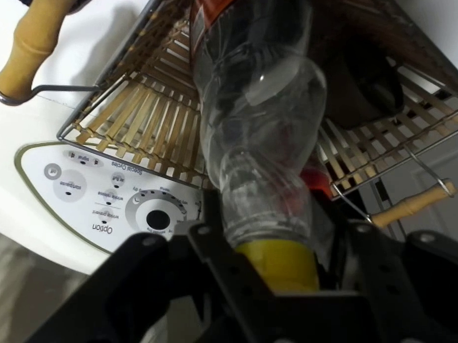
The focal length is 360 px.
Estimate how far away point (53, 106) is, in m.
0.417
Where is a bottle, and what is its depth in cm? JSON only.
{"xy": [259, 81], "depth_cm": 18.8}
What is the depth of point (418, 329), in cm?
7.3
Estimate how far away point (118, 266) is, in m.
0.105
